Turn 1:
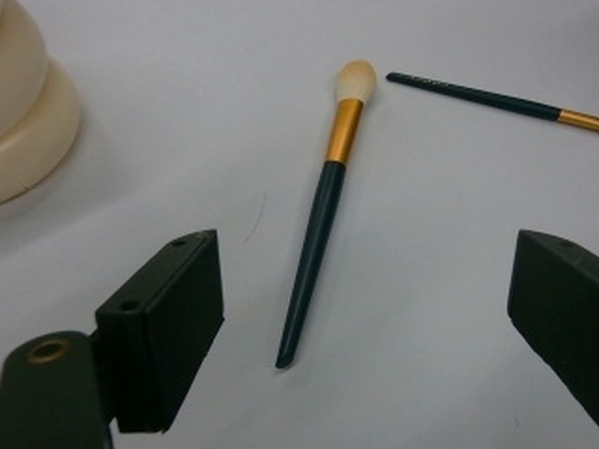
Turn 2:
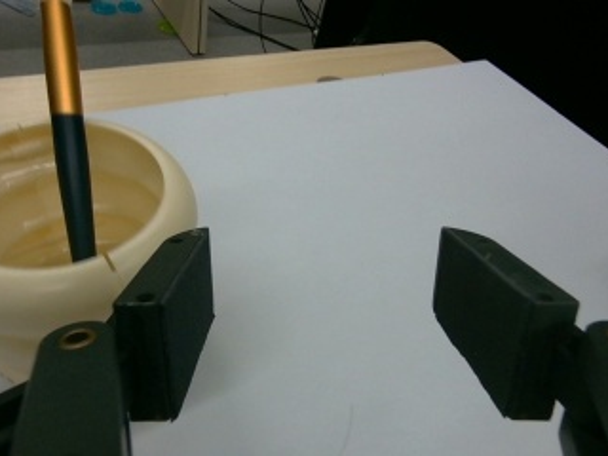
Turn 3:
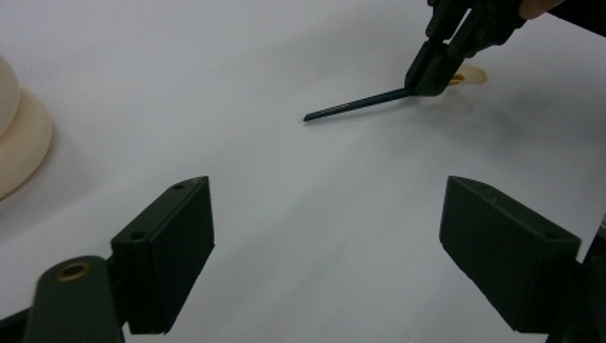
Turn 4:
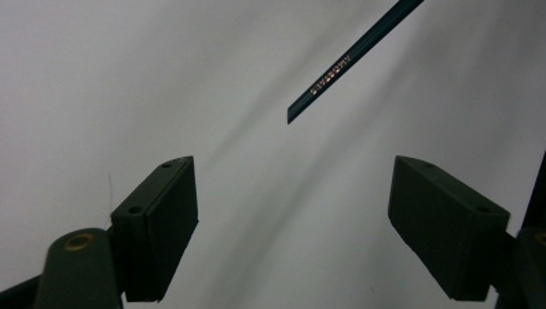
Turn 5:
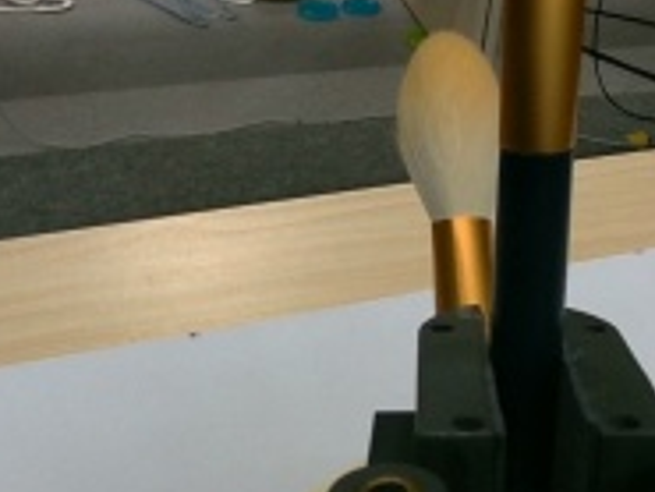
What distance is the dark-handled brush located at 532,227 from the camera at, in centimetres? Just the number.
8.6
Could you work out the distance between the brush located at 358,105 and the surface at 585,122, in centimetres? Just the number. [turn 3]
22.5
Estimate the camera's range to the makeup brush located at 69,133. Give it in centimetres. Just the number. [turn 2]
16.5
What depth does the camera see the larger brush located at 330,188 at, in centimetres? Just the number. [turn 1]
20.6
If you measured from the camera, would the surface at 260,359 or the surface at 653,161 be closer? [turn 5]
surface at 260,359
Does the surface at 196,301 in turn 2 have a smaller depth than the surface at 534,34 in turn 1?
yep
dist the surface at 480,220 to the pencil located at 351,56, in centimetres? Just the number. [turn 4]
10.2
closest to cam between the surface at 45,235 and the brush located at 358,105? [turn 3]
surface at 45,235
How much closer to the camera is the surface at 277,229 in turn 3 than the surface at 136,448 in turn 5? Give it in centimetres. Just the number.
7.3
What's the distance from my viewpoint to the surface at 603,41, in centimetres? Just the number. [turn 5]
189.5
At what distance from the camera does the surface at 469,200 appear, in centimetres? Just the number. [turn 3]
8.8
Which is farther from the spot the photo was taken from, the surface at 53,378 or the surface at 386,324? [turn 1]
surface at 386,324
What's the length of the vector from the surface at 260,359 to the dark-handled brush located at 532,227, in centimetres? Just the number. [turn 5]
22.5
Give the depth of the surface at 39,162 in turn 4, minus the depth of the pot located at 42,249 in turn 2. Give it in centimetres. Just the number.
-3.2
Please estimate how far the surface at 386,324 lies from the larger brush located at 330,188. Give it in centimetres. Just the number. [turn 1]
7.2
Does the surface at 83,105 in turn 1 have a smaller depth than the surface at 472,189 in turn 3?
nope
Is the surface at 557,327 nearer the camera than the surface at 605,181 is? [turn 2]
yep
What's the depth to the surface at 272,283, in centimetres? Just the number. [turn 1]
19.2
